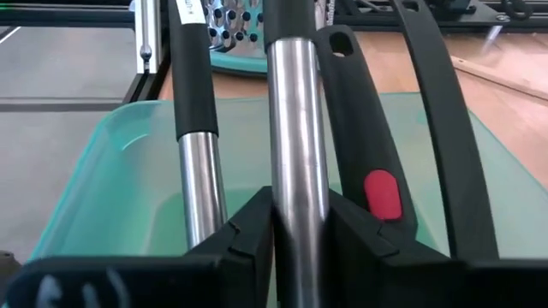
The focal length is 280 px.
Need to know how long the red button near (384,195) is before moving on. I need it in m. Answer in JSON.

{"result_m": 0.020}

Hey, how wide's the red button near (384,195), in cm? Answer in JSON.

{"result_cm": 1.2}

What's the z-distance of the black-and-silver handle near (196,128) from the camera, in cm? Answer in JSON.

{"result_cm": 11.6}

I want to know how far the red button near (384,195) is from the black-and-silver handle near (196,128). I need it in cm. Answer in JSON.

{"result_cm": 7.9}

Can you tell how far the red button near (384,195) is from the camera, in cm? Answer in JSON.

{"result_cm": 10.4}

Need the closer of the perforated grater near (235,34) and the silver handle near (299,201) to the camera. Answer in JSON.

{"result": "silver handle"}

